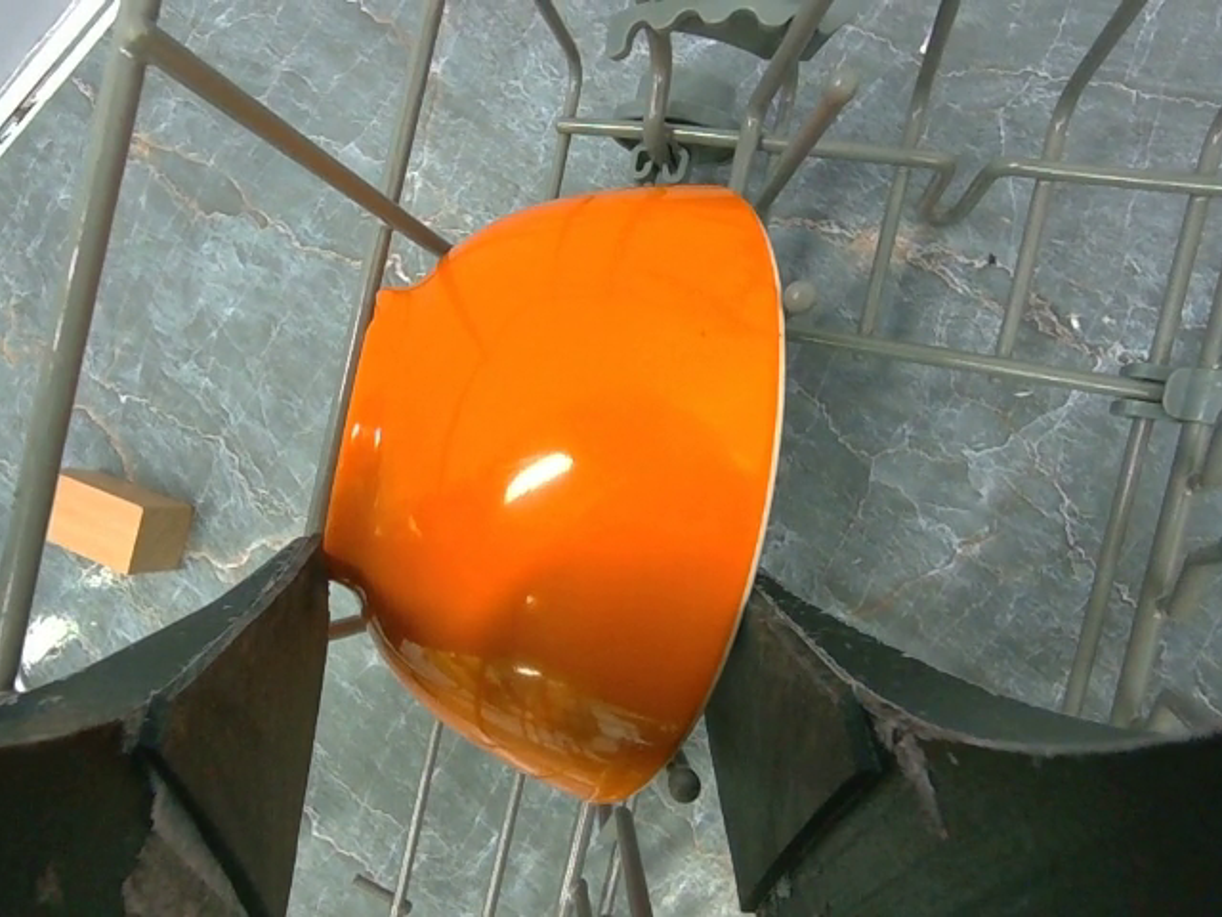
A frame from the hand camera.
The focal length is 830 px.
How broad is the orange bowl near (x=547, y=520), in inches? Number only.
2.6

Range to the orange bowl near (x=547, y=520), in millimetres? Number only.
115

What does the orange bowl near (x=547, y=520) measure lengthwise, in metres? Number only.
0.095

